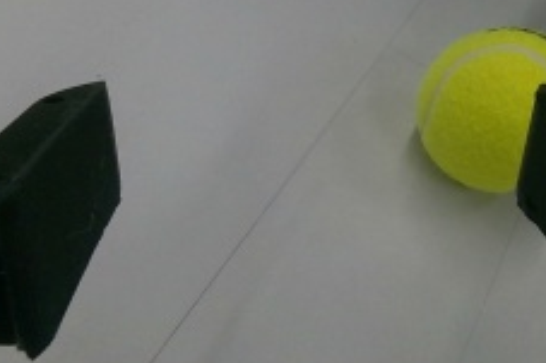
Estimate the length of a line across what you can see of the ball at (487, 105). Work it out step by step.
True span ≈ 6.3 cm
Opposite edges: (441, 168), (540, 35)
Span in pixels = √((540 − 441)² + (168 − 35)²) = 166 px
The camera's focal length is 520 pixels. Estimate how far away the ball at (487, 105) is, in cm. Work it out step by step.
Distance = focal length × true span / span in pixels = 520 × 6.3 / 166 = 19.7 cm
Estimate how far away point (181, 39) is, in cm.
25.4
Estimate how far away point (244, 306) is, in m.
0.191
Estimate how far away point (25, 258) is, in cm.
7.2
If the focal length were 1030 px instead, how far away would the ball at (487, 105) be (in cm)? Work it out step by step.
Distance = focal length × true span / span in pixels = 1030 × 6.3 / 166 = 39.1 cm
